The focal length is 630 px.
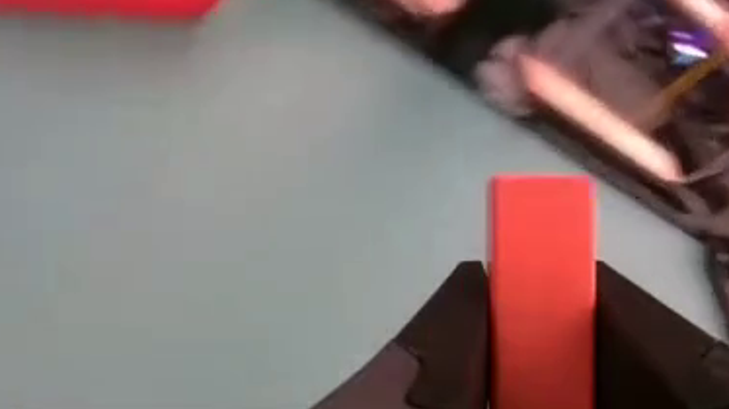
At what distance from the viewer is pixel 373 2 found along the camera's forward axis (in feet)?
1.681

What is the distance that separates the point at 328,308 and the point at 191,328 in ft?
0.237

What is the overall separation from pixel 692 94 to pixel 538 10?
3541 mm

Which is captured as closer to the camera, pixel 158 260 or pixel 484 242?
pixel 158 260

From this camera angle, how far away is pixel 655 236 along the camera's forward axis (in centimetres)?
58.5

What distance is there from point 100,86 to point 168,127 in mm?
37

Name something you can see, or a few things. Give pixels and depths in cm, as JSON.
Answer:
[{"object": "small red-orange rectangular block", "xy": [540, 335], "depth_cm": 8.5}]

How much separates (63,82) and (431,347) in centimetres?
30.9

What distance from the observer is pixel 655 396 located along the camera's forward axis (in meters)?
0.063

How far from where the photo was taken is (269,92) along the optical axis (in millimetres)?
405

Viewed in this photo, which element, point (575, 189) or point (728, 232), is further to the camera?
point (728, 232)

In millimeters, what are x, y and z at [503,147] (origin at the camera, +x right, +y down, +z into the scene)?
(119, -49, 521)

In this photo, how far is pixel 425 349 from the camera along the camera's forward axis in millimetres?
72

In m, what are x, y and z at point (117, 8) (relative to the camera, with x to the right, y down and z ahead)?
(-0.135, -0.109, 0.370)

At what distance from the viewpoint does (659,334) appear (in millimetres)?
71

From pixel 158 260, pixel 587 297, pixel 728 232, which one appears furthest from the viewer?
pixel 728 232

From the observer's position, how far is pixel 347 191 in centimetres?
39.4

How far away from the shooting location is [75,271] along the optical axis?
28.2 cm
